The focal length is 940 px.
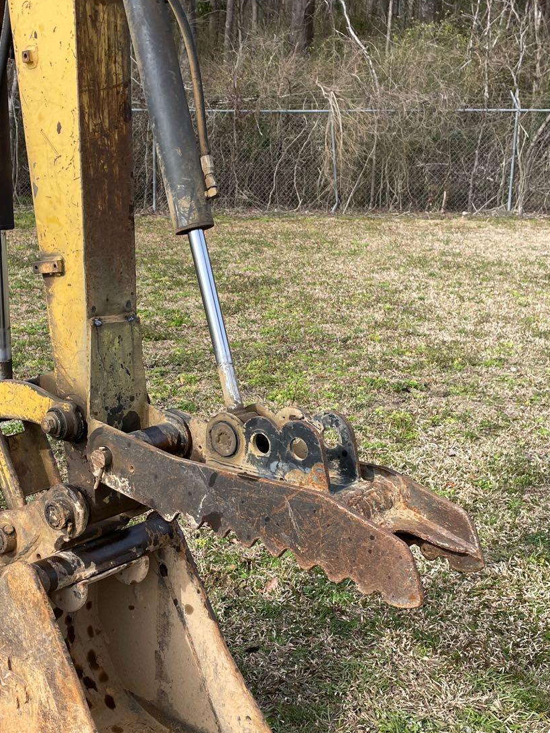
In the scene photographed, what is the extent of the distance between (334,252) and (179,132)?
933 cm

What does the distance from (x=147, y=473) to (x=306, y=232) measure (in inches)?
442

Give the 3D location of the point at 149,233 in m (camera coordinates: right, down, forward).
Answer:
(-1.71, -1.80, 12.70)

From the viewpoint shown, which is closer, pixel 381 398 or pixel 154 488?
pixel 154 488

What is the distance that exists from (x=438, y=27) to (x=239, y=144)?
529cm

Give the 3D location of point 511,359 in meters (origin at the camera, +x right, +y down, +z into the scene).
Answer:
(1.59, -0.04, 6.55)

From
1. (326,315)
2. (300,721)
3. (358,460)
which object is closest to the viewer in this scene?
(358,460)

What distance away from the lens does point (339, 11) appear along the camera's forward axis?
2309cm

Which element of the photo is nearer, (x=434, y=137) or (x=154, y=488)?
(x=154, y=488)

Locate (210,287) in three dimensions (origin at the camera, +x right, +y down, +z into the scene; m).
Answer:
(-0.14, -0.17, 2.02)

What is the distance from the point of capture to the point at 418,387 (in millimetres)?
5816

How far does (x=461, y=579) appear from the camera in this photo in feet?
11.6

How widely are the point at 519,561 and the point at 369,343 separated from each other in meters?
3.37

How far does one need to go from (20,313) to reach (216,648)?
5668 mm

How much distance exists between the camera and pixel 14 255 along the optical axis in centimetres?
1017

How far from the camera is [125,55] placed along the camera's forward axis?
210 centimetres

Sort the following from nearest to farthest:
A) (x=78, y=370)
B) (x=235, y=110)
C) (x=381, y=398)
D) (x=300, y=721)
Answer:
(x=78, y=370) → (x=300, y=721) → (x=381, y=398) → (x=235, y=110)

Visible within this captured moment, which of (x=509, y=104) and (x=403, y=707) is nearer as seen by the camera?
(x=403, y=707)

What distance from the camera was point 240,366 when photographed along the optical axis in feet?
20.1

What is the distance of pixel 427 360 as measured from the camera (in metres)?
6.45

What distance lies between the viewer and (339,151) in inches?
606

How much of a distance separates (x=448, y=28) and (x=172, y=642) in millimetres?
17316

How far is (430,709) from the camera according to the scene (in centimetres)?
278
